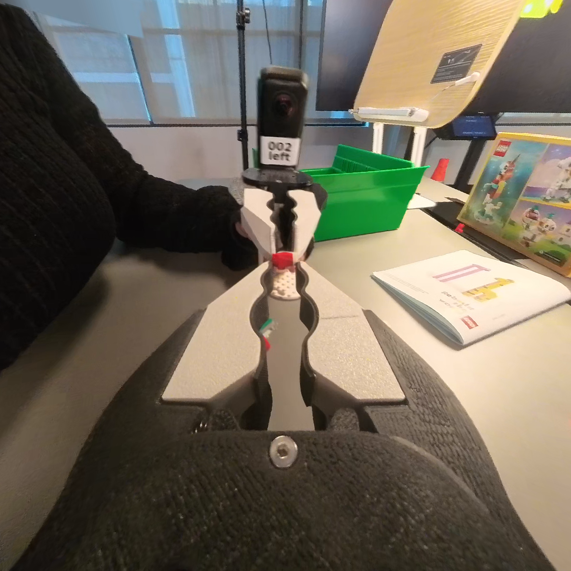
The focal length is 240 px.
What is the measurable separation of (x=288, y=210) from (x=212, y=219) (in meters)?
0.150

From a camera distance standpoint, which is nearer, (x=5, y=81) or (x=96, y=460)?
(x=96, y=460)

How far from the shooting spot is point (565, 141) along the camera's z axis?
0.294 meters

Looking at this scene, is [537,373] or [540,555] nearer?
[540,555]

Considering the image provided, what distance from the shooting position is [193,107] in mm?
2434

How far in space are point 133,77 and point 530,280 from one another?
3.298 metres

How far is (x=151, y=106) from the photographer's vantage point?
94.69 inches

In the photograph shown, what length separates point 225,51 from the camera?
7.250 feet

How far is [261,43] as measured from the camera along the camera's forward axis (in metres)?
2.187

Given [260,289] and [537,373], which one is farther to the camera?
[537,373]

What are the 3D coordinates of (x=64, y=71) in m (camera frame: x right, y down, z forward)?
(-0.242, -0.234, 0.262)

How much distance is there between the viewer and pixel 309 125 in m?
2.539

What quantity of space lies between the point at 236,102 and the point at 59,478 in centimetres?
303.7

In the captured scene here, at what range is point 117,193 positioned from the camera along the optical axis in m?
0.325

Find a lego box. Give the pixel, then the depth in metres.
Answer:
(525, 197), 0.338 metres

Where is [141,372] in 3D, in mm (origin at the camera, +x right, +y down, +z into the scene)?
(-43, 26, 71)

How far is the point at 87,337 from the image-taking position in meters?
0.221

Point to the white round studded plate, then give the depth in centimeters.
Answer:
[285, 285], 27.7 centimeters

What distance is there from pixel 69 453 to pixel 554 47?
2196mm
